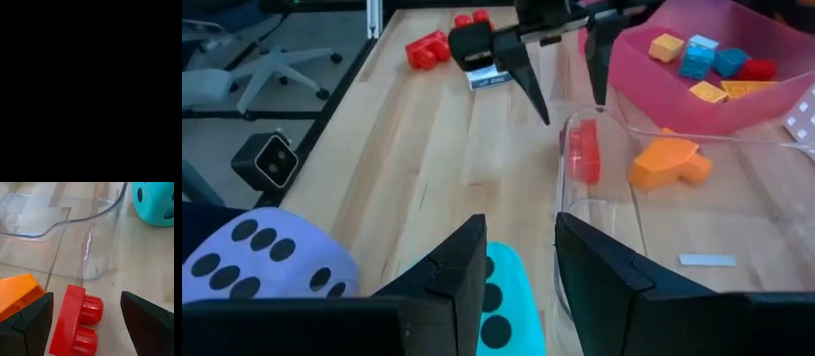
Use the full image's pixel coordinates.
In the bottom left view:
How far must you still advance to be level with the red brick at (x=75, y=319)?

about 1.9 centimetres

